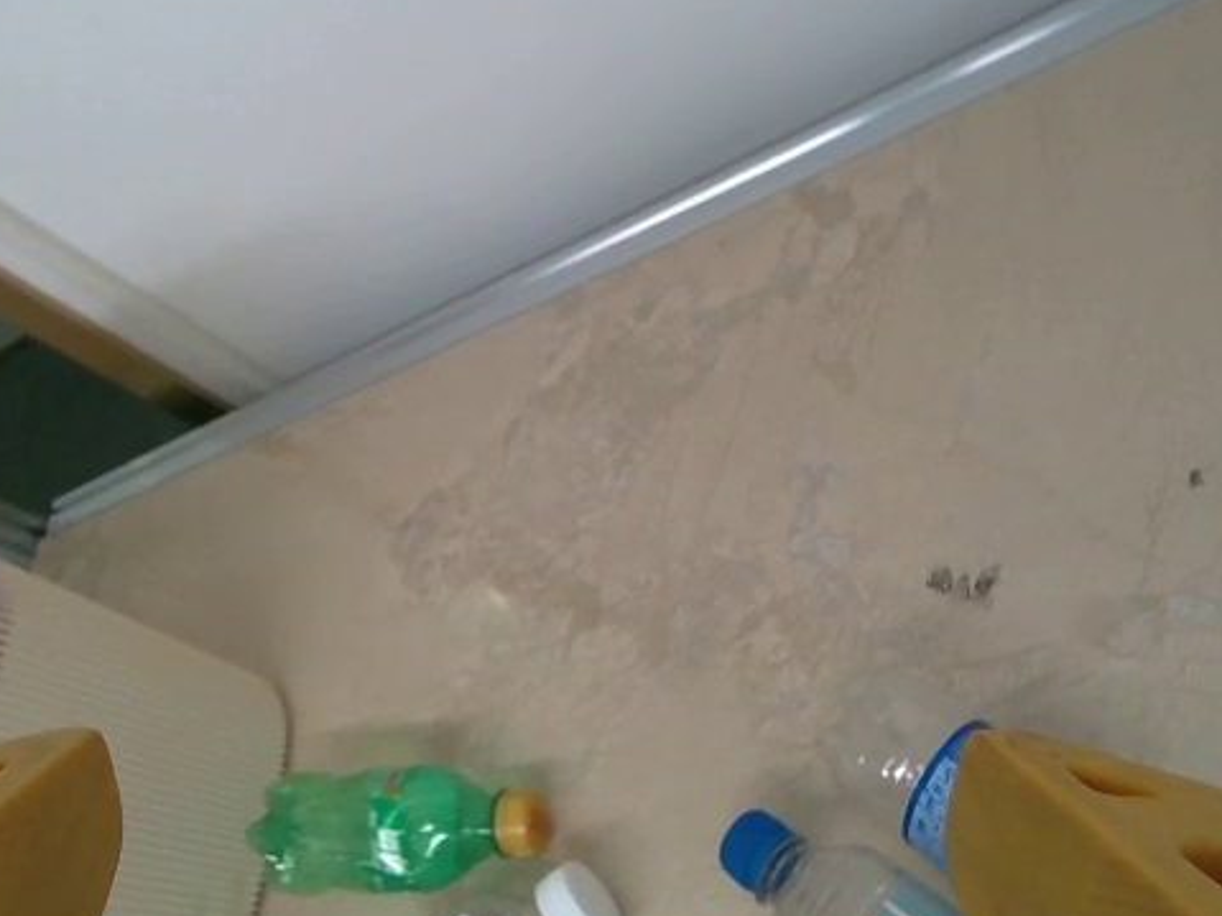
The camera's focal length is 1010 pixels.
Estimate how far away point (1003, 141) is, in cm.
53.5
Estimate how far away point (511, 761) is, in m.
0.537
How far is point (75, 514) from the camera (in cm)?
94.1
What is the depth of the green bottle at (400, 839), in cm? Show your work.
Actual span ≈ 5.6 cm
Edges: (400, 771), (400, 891)
Span in pixels = 891 - 771 = 120 px
Distance = focal length * actual span / span in pixels = 1010 * 5.6 / 120 = 47.1 cm
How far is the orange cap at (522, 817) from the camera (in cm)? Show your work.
Actual span ≈ 2.9 cm
Edges: (522, 792), (522, 856)
Span in pixels = 856 - 792 = 64 px
Distance = focal length * actual span / span in pixels = 1010 * 2.9 / 64 = 45.8 cm
